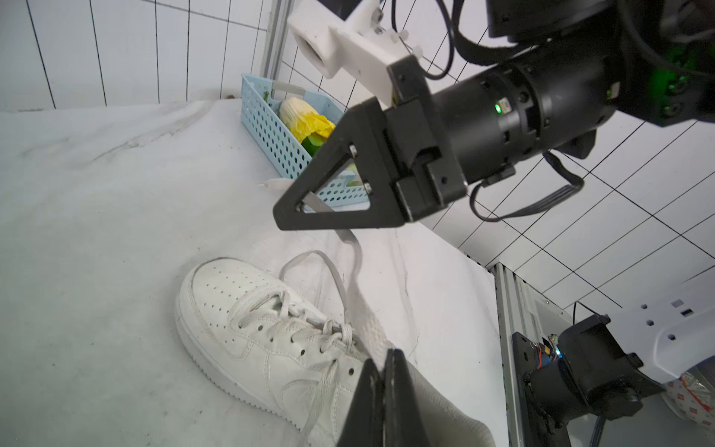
How far does pixel <483, 126> lie from the point of view of this shot? [centimetres] Round it. Just the number.
Answer:
11
Looking at this photo, what's the depth of pixel <136, 47>? [centimetres] Round it. Just the number.
Answer:
37
Pixel <620, 81> — depth? [centimetres] Round it. Just the number.
Answer:
11
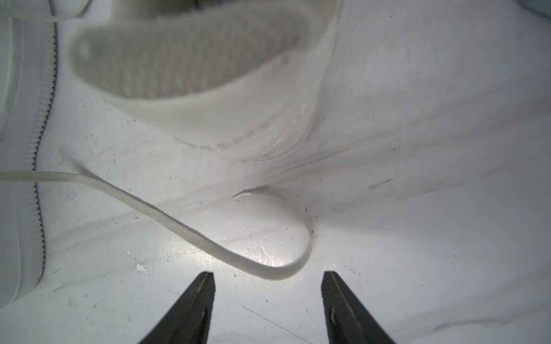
How far does pixel <458, 54> lie from the point of view of this shot? [centimetres] Round it. Just the number.
Answer:
12
Looking at this photo, what's the depth of pixel <430, 294>? [centimetres] Round it. Just the number.
Answer:
14
Pixel <382, 183> — depth? [centimetres] Round it. Just the number.
Answer:
14
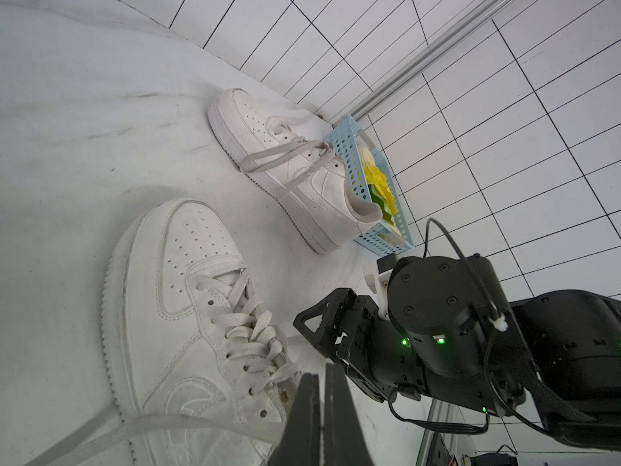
How far does pixel <560, 207> lie from the point of view of this shot? [centimetres] Round it. Just the number.
Answer:
54
Looking at this photo, what's the depth of pixel <370, 217>? [centimetres] Round it. Just the number.
Answer:
39
Pixel <214, 122> — depth? [centimetres] Round it. Just the number.
Answer:
34
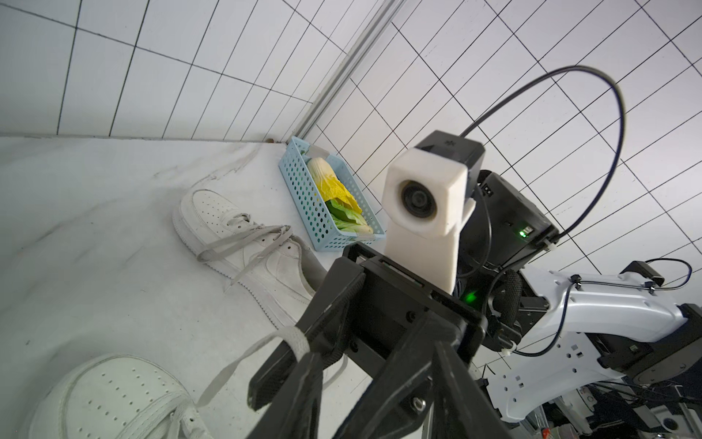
How far does the blue perforated basket at <304, 198> lie from the point of view of this shot? [centimetres] Round it. Just the number.
Answer:
56
Looking at this photo, what's the depth of pixel <516, 162>? [centimetres] Round it. Just the number.
Answer:
59
Pixel <441, 100> — depth? [centimetres] Round it. Just the number.
Answer:
62
